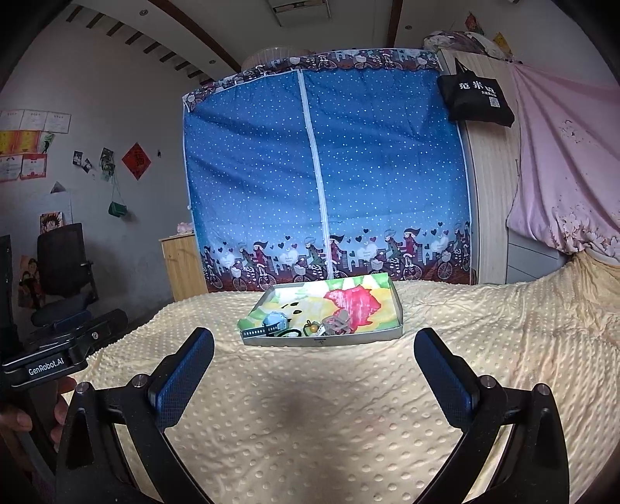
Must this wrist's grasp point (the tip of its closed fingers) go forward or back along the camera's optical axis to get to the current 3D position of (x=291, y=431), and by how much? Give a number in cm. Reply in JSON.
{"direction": "forward", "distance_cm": 13.1}

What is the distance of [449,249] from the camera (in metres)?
1.027

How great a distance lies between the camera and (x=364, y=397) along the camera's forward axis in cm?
31.0

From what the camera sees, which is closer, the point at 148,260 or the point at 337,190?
the point at 337,190

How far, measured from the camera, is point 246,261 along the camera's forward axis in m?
1.233

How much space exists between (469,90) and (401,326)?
1.141 metres

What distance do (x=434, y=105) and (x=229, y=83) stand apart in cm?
115.6

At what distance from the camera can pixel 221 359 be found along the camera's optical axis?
419 millimetres

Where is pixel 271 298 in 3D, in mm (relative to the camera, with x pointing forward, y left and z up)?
(681, 118, -108)

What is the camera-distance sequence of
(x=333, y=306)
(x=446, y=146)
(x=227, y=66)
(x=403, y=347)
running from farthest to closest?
(x=227, y=66) > (x=446, y=146) > (x=333, y=306) > (x=403, y=347)

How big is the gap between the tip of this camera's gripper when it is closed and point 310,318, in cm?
44.8

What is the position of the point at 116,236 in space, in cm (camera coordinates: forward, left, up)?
(170.8, 186.5, 24.1)

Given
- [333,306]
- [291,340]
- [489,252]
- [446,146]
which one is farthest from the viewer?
[489,252]

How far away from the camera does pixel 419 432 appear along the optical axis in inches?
8.75

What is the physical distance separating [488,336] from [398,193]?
81.4 centimetres

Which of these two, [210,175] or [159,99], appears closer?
[210,175]

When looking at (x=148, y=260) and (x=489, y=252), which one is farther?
(x=148, y=260)

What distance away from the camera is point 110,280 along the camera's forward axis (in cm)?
161.6

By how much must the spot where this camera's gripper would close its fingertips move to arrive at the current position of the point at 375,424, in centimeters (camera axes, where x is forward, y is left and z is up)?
(12.4, -8.3, -17.9)

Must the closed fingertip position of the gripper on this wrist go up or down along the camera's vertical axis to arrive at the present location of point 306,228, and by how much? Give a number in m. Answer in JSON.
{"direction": "up", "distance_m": 0.192}

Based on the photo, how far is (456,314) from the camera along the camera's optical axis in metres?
0.463

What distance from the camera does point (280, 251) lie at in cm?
117.9

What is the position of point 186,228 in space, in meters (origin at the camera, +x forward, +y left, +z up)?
(1.681, 0.988, 0.256)

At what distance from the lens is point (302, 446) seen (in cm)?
23.5

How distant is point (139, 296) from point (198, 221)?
1.426 metres

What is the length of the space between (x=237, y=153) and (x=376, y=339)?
1139 millimetres

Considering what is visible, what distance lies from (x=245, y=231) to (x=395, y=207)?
2.475 ft
